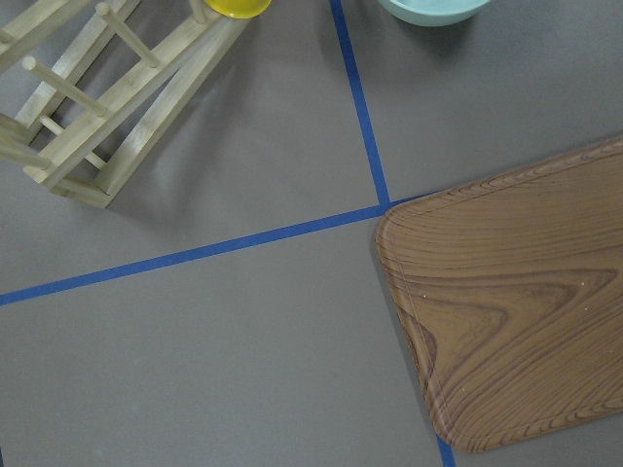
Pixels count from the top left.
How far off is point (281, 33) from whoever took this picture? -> approx. 0.429 metres
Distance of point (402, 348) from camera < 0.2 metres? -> nope
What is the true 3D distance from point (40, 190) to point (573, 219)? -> approx. 0.488 metres
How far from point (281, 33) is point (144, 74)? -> approx. 0.140 metres
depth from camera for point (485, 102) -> approx. 0.407 metres
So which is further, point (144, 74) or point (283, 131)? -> point (283, 131)
